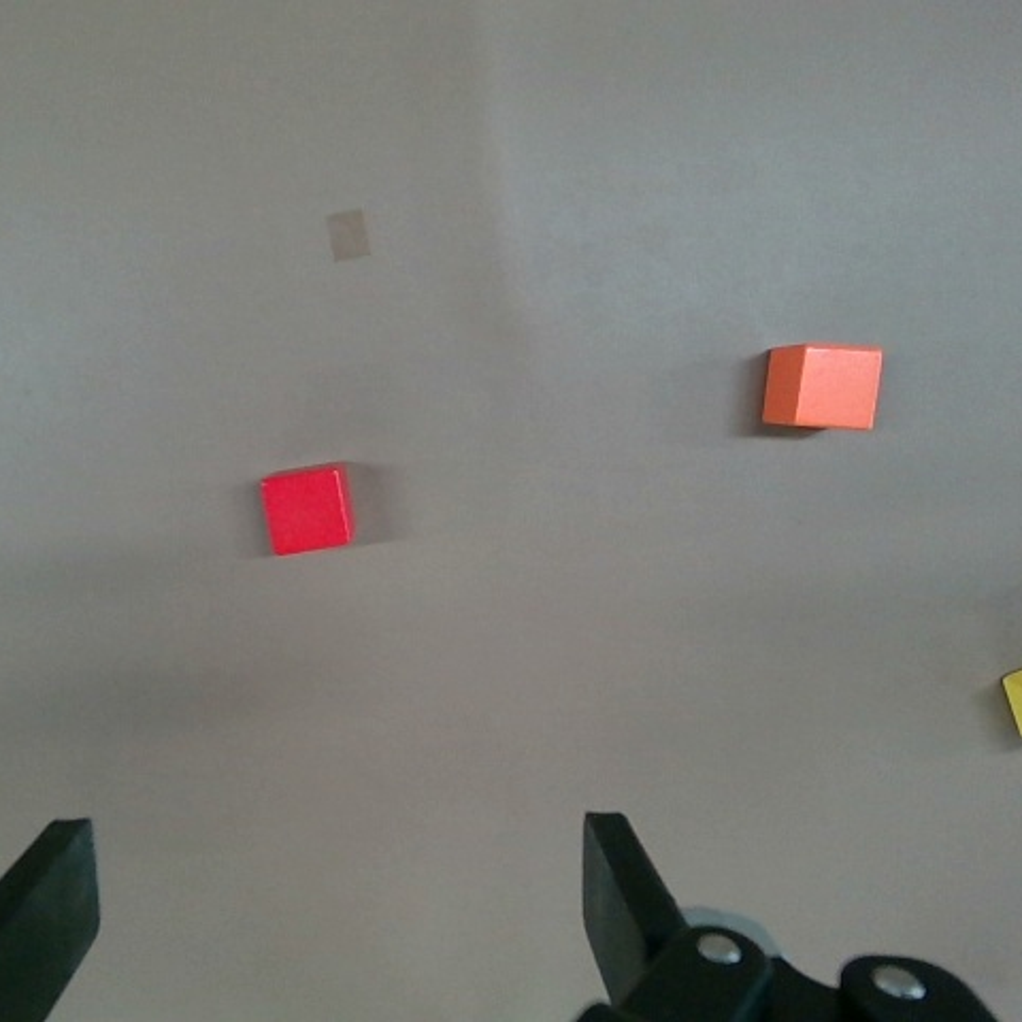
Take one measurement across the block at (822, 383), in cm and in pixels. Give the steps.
Real size: about 5.0 cm
Edges: (819, 426), (826, 343)
Size in the image = sqrt((826 - 819)^2 + (426 - 343)^2) = 83 px
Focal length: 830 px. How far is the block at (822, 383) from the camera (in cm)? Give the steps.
Distance from the camera = focal length * real size / size in the image = 830 * 5.0 / 83 = 50.0 cm
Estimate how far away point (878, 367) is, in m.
0.494
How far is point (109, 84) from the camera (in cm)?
51.1
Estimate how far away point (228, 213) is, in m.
0.524
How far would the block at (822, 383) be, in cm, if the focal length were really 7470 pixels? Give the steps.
Distance from the camera = focal length * real size / size in the image = 7470 * 5.0 / 83 = 450.0 cm
